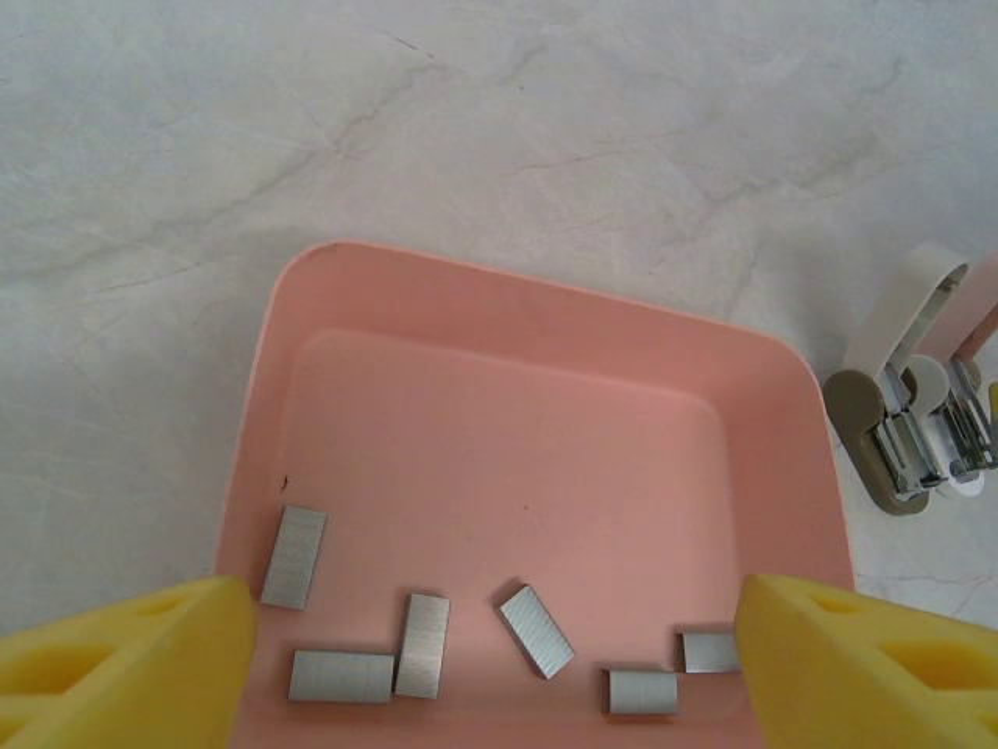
> will need to grip the staples at (534, 632), how wide is it
I need it in m. Digits only.
0.012
> wondering how long the staples at (534, 632) is
I need it in m. Digits only.
0.026
> From the camera, how far is the table at (624, 141), in m? Digits only.
0.285
> Estimate how far from the lens the tray at (530, 423) is. I need it in m. Digits only.
0.215
